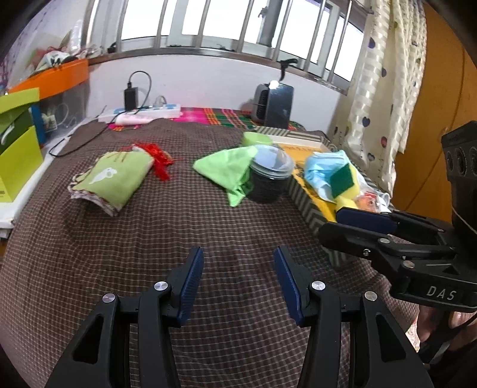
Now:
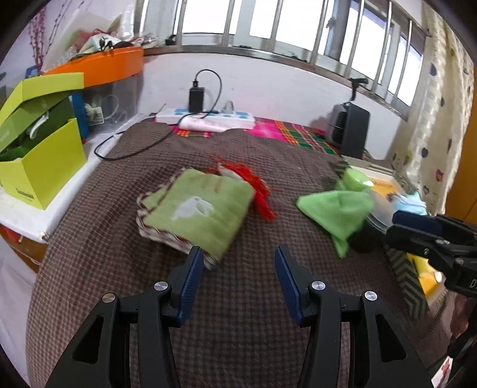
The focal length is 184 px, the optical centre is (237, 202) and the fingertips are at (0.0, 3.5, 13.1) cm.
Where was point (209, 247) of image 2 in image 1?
[110, 198]
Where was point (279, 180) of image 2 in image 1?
[186, 152]
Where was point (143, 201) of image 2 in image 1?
[77, 178]
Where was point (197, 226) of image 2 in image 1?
[104, 185]
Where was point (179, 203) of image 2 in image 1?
[97, 173]
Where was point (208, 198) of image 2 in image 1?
[116, 167]
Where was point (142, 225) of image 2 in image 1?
[71, 190]
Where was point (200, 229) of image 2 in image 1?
[104, 186]
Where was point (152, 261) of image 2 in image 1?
[78, 217]
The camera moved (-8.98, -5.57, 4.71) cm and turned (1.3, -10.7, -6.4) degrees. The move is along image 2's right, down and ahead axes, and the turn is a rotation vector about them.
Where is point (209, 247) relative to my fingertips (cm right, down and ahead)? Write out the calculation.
Same point in image 1: (110, 198)
Lens distortion: too large to triangulate
Depth: about 15.6 cm
Right of the camera = (x - centre x) * depth / focal length = (209 - 237) * 15.6 / 184 = -2.4 cm
Down from the camera = (y - centre y) * depth / focal length = (247 - 202) * 15.6 / 184 = 3.8 cm
From the fingertips = (right, down, depth) - fingertips = (-2.4, 3.8, 15.6) - (0.0, 3.5, 13.1) = (-2.4, 0.3, 2.5) cm
Would closing now pinch that exact spot? no
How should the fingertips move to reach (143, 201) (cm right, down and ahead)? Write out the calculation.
Same point in image 1: (77, 178)
Lens distortion: too large to triangulate
Depth: about 19.8 cm
Right of the camera: about -11.2 cm
Down from the camera: about -0.2 cm
From the fingertips = (right, down, depth) - fingertips = (-11.2, -0.2, 19.8) - (0.0, 3.5, 13.1) = (-11.2, -3.7, 6.7) cm
Would closing now pinch that exact spot? no
